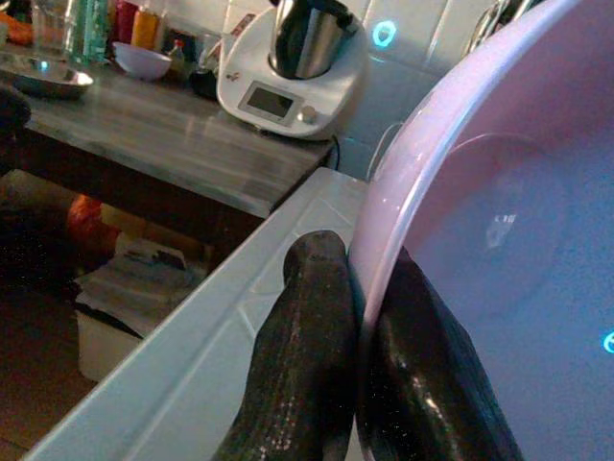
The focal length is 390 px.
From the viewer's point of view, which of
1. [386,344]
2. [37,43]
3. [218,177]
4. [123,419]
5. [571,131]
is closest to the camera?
[386,344]

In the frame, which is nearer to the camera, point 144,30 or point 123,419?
point 123,419

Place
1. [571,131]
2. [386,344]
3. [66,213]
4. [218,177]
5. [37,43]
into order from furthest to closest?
[66,213] > [37,43] > [218,177] > [571,131] > [386,344]

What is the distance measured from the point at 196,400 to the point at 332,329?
155 millimetres

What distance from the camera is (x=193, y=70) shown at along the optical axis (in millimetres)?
1046

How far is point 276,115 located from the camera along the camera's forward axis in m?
0.80

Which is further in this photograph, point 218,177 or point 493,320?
point 218,177

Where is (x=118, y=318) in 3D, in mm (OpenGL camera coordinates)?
(-417, -202, -852)

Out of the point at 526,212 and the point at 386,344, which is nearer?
the point at 386,344

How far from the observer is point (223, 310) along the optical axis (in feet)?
0.83

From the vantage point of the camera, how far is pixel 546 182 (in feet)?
0.43

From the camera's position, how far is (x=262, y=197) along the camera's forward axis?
1.544 ft

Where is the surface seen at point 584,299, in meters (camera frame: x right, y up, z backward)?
(0.100, -0.026, -0.140)

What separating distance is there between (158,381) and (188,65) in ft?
3.36

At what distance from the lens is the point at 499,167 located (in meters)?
0.13

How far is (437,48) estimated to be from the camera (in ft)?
3.23

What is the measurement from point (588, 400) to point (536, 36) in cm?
13.6

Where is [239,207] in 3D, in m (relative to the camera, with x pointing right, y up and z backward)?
(-0.080, 0.022, -0.459)

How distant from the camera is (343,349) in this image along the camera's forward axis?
0.193 ft

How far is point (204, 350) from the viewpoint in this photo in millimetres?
218

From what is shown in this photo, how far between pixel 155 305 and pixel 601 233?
2.956ft

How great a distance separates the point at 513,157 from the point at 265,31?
2.896 feet

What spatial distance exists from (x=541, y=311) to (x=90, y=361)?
104.1 centimetres
